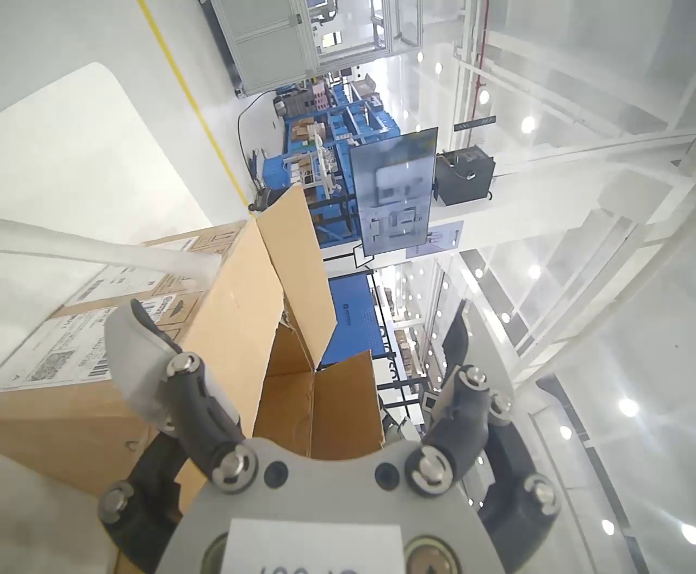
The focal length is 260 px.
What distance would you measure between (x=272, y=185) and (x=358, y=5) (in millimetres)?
2379

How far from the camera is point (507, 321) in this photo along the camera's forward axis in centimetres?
830.8

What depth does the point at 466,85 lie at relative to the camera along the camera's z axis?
336.17 inches

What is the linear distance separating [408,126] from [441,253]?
7.210m

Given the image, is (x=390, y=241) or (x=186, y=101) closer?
(x=186, y=101)

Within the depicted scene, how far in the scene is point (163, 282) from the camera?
0.706 ft

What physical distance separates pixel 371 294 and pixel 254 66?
3122 mm

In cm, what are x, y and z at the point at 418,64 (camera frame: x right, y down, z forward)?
(301.0, -793.9, 870.1)

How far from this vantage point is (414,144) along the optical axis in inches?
92.85

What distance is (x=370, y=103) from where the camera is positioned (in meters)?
5.180

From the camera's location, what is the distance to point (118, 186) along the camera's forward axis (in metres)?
0.307

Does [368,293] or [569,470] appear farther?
[569,470]

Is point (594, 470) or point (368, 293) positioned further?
point (594, 470)

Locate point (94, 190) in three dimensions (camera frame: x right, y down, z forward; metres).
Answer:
(-0.265, -0.112, 0.273)

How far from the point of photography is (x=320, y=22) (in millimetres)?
2447

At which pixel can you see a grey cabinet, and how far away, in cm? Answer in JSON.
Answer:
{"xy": [266, 44], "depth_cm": 243.5}

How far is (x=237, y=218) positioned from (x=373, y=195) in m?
1.399

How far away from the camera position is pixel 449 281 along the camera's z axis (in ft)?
30.125
